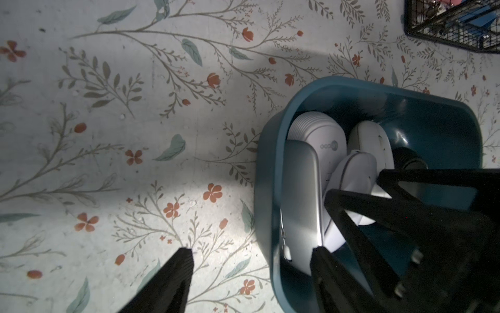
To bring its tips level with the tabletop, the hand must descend seventy-one millimetres.
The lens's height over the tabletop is one hundred fifty-nine millimetres.
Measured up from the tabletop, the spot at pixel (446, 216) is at one hundred twenty-two millimetres.
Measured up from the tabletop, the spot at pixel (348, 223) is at seventy-one millimetres.
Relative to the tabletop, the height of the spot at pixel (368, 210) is ninety millimetres.
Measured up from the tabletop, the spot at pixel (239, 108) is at zero millimetres.
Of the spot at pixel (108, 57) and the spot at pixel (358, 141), the spot at pixel (108, 57) is lower.
